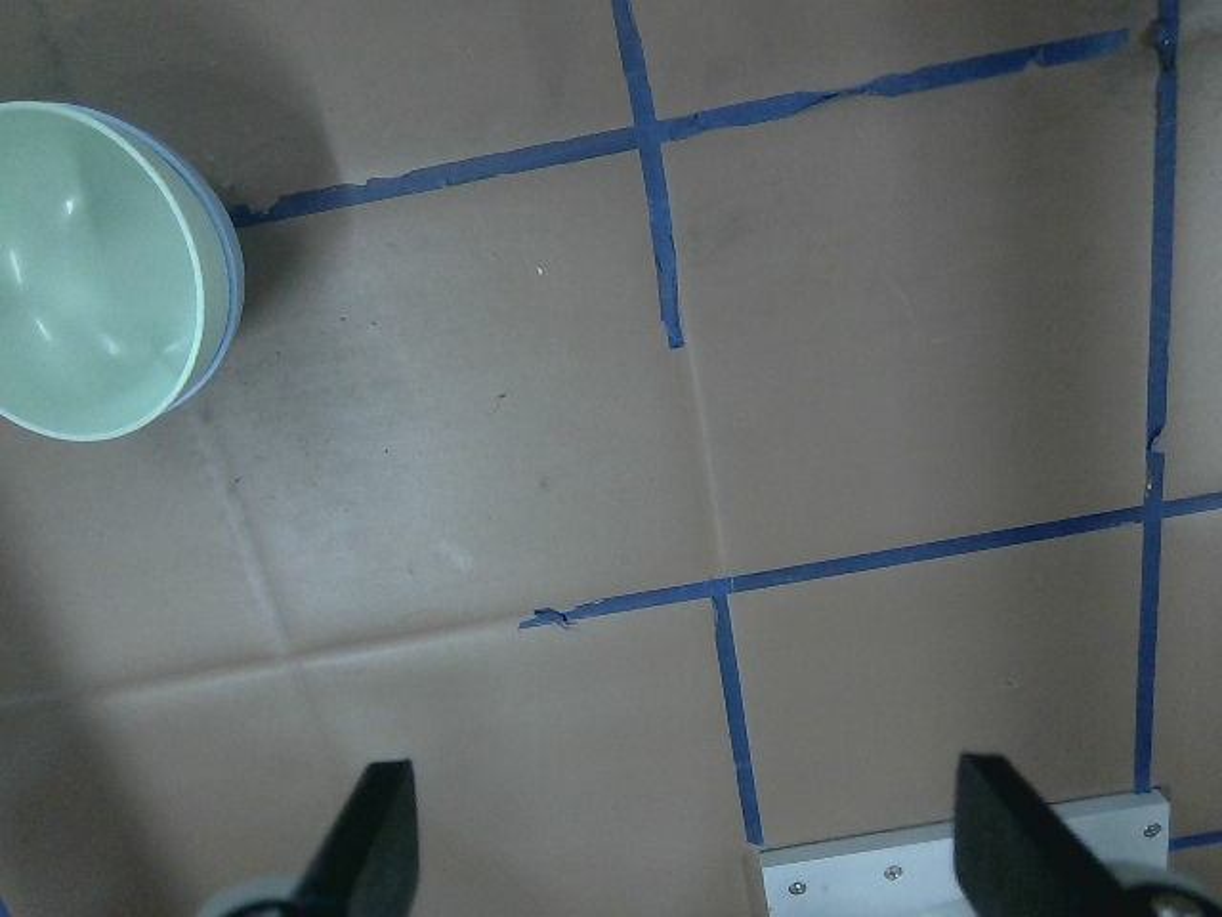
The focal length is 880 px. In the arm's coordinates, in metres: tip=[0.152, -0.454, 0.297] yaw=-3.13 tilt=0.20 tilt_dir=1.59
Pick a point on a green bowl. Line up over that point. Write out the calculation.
Green bowl: at (86, 266)
Spot straight below the gripper: (638, 401)
Offset right in the picture ≈ -0.258 m
Offset up in the picture ≈ 0.073 m
Picture right, in the arm's axes = (cos(yaw), sin(yaw)) = (cos(-3.13), sin(-3.13)) = (-1.000, -0.012)
Picture up, in the arm's axes = (-sin(yaw), cos(yaw)) = (0.012, -1.000)
Move = offset right · picture right + offset up · picture up = -0.258 · (-1.000, -0.012) + 0.073 · (0.012, -1.000) = (0.259, -0.070) m
Target = tip + move = (0.152, -0.454) + (0.259, -0.070) = (0.411, -0.524) m
Length of the move = √(0.259² + (-0.070)²) = 0.268 m
Lined up before the move (within 0.02 m)? 0.268 ≥ 0.02, so no
